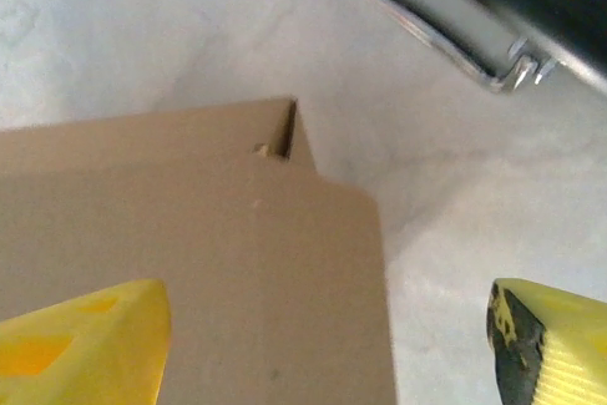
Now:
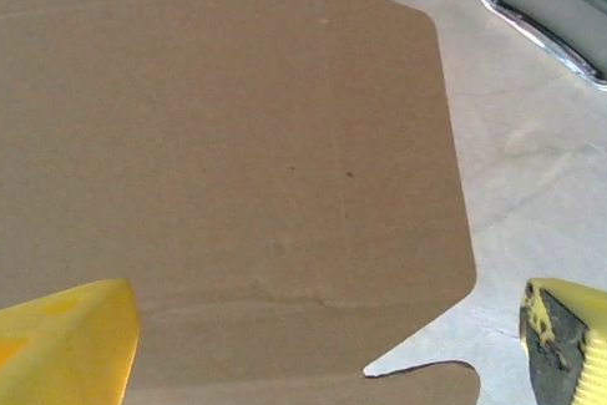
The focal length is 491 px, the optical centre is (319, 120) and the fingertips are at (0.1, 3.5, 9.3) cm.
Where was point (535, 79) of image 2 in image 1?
[422, 76]
